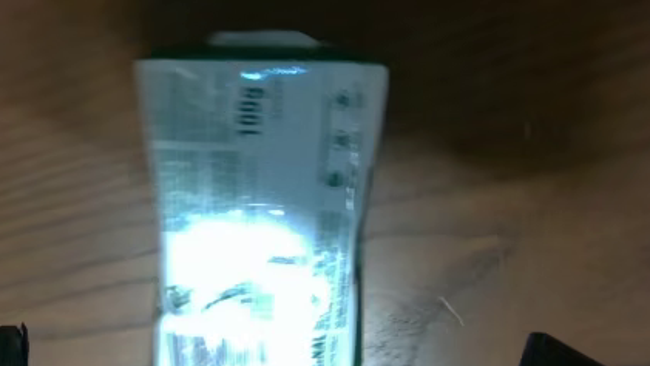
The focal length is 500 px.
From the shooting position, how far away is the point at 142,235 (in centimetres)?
14.5

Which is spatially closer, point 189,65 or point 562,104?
point 189,65

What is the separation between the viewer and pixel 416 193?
146mm

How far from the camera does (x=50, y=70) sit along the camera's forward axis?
0.435 ft

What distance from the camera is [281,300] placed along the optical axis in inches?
4.71

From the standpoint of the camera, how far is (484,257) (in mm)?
151

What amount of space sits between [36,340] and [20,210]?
0.04 metres

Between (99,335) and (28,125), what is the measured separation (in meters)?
0.07

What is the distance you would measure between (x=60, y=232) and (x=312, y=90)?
0.09 metres

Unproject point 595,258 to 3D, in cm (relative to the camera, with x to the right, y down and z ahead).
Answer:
(7.7, 2.2, 15.3)

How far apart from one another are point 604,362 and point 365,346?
0.239ft

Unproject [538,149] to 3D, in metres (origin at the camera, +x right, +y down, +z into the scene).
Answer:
(0.058, -0.009, 0.144)

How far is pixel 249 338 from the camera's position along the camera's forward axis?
0.12m

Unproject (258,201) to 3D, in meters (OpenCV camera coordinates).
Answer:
(-0.015, 0.004, 0.113)

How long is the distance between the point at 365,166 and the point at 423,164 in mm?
34

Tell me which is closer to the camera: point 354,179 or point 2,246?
point 354,179

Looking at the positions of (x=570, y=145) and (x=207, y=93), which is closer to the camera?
(x=207, y=93)

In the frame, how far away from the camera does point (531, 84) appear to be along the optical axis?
0.459 ft

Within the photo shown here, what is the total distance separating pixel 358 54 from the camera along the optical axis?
0.445 feet

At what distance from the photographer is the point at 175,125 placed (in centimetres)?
10.9

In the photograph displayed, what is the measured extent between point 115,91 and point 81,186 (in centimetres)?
3.0
